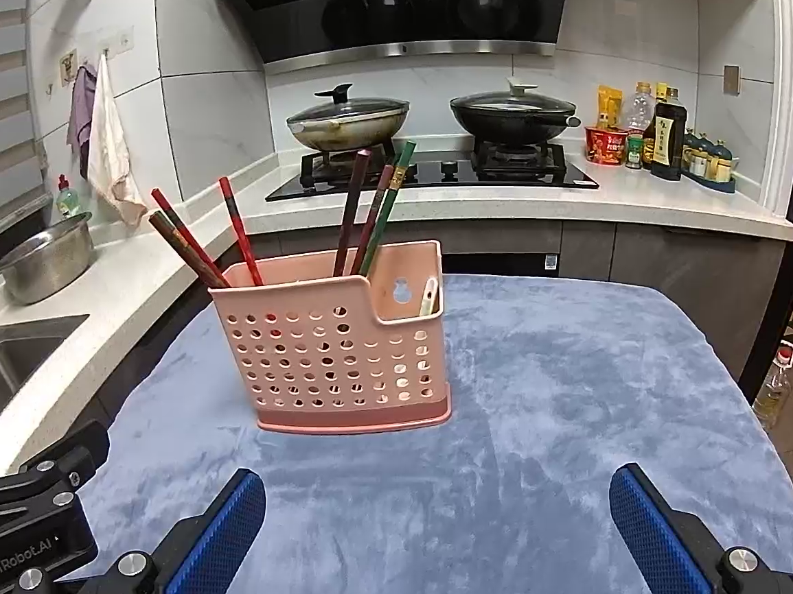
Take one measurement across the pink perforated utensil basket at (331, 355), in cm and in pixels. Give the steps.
Physical span ≈ 16.1 cm
Opposite edges: (323, 251), (340, 433)
Apparent span = √((340 - 323)² + (433 - 251)²) = 183 px
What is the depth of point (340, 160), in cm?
101.0
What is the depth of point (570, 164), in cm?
102.1
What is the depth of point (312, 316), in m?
0.31
